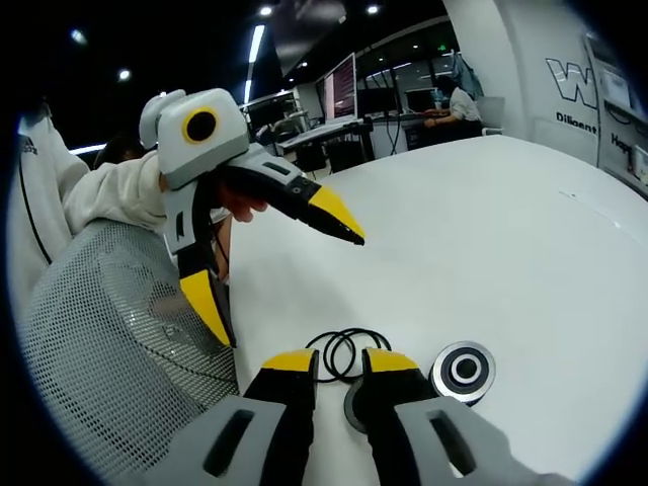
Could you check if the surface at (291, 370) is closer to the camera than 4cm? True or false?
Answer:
false
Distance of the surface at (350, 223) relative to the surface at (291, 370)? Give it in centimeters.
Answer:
10.0cm
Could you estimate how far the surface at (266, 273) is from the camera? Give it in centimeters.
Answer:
25.4cm
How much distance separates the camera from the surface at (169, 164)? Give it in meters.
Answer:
0.111m
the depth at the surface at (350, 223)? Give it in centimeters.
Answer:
14.6cm
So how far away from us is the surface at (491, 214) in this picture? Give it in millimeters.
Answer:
235mm
